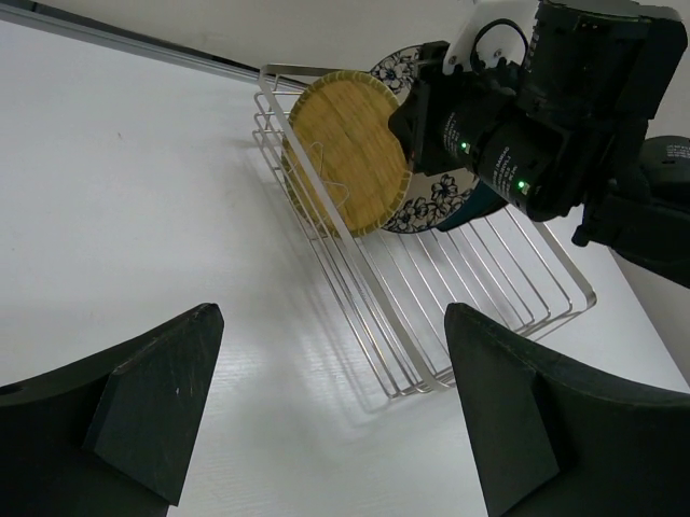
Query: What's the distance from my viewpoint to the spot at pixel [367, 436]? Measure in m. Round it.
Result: roughly 0.41m
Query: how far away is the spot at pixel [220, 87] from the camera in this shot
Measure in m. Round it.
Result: roughly 0.58m
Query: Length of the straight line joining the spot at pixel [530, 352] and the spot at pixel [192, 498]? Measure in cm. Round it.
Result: roughly 32cm
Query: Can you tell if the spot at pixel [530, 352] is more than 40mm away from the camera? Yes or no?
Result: yes
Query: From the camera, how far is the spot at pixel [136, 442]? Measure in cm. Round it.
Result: roughly 9cm
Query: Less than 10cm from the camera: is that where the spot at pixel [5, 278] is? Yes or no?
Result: no
